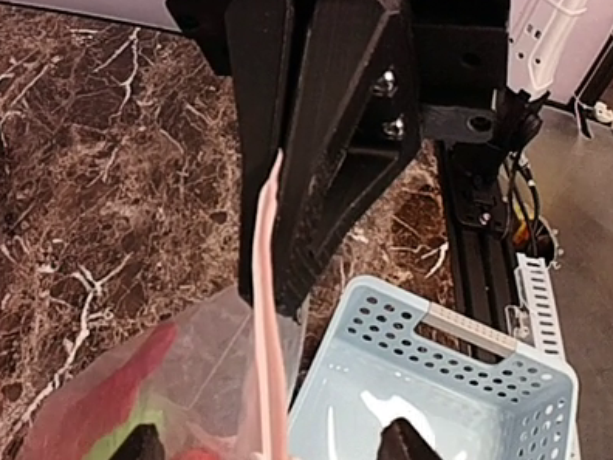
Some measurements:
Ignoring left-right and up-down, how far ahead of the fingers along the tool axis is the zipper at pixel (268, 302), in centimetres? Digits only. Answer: 2.9
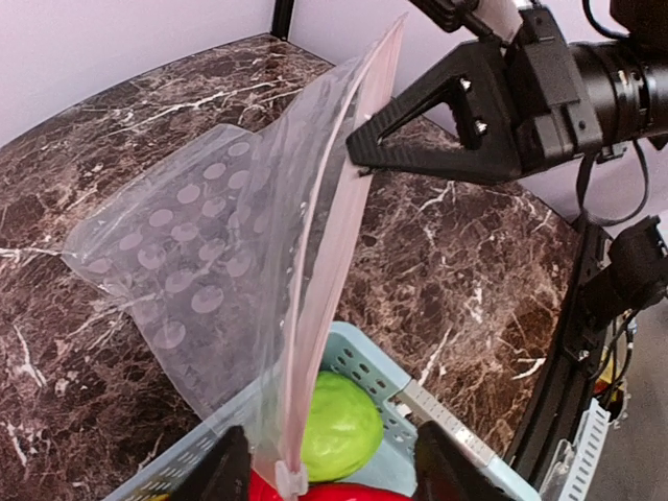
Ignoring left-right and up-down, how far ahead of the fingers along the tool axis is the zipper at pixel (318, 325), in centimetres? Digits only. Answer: 6.6
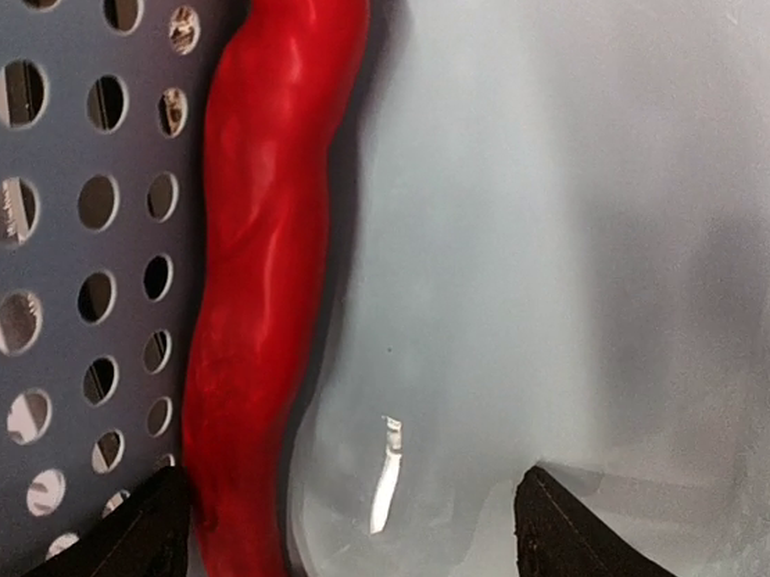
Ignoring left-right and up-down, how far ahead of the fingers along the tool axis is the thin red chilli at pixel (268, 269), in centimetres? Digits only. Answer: 0.6
